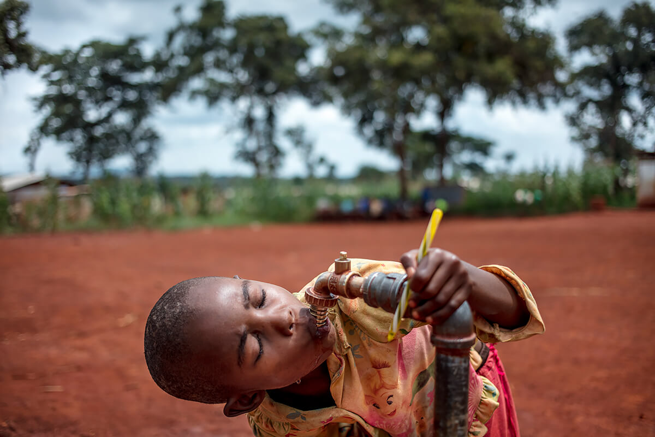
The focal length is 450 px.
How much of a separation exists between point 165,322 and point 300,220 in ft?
46.3

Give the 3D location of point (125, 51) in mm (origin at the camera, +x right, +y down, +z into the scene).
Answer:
(-1393, -1148, 3127)

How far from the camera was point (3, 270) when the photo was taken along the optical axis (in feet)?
18.0

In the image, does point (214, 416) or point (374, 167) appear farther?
point (374, 167)

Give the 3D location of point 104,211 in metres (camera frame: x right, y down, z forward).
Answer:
(-6.02, -0.18, 12.26)

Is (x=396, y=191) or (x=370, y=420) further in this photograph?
(x=396, y=191)

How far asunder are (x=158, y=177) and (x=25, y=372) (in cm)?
1267

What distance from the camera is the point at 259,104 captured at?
66.4 ft

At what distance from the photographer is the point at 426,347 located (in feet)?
4.30

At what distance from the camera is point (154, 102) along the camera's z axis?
462 centimetres

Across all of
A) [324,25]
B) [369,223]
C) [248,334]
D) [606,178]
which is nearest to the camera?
[248,334]

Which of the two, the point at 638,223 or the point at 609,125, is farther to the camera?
the point at 638,223

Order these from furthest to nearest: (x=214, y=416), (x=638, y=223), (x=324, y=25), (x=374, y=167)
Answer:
1. (x=374, y=167)
2. (x=324, y=25)
3. (x=638, y=223)
4. (x=214, y=416)

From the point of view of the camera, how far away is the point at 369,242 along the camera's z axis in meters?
8.70

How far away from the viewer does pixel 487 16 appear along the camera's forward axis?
1277 centimetres

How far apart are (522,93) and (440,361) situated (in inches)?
511

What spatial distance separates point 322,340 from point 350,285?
279 millimetres

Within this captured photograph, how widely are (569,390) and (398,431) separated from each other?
5.24ft

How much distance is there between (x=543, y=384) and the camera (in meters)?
2.51

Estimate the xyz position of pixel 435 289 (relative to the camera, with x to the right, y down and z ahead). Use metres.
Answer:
(0.20, 0.13, 0.83)

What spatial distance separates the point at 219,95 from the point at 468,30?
1073 cm

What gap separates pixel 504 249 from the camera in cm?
690

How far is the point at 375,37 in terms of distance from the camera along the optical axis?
15.2 metres
